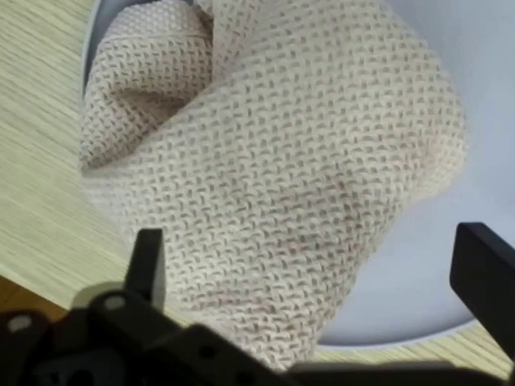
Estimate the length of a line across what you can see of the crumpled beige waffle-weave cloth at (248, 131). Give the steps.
Actual size ≈ 14.7 cm
Edges: (113, 22), (380, 238)
Size in the image = √((380 - 113)² + (238 - 22)²) = 343 px
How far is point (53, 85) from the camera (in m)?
0.278
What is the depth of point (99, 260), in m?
0.318
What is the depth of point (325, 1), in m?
0.185
